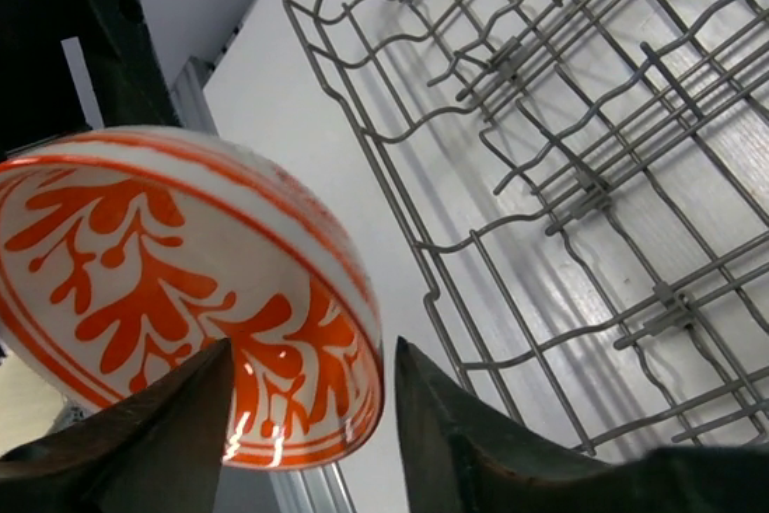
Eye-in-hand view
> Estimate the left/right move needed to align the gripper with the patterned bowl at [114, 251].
Left: 2.4 inches.
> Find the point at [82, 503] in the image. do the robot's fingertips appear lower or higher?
Higher.
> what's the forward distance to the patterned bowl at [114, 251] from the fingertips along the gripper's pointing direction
~1.3 inches.
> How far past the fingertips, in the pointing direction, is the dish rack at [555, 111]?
~9.6 inches.
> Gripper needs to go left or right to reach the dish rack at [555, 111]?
Right.
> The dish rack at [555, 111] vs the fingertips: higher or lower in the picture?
Higher.
